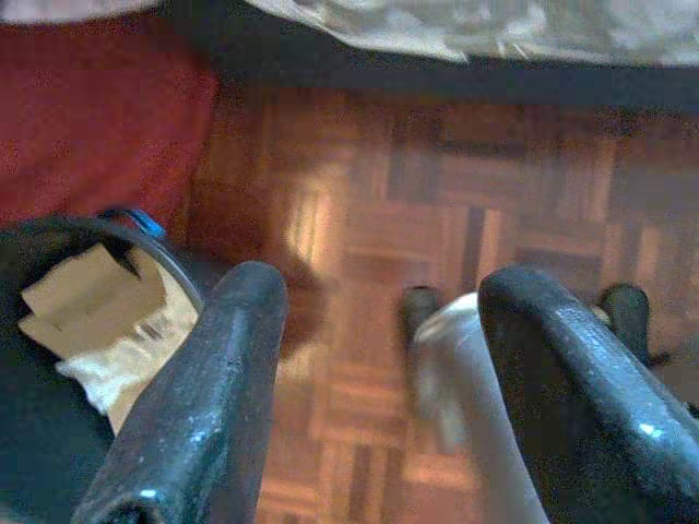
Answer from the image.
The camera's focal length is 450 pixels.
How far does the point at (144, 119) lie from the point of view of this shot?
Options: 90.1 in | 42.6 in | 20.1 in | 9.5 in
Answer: 20.1 in
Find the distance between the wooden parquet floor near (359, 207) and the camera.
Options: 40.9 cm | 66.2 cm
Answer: 66.2 cm
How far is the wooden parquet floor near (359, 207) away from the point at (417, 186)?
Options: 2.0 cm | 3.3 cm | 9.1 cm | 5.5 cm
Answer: 9.1 cm
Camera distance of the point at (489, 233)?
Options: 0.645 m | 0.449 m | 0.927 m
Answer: 0.645 m
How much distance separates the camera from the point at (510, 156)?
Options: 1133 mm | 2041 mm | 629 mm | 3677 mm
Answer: 629 mm
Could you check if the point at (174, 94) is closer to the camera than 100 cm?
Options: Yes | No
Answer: Yes
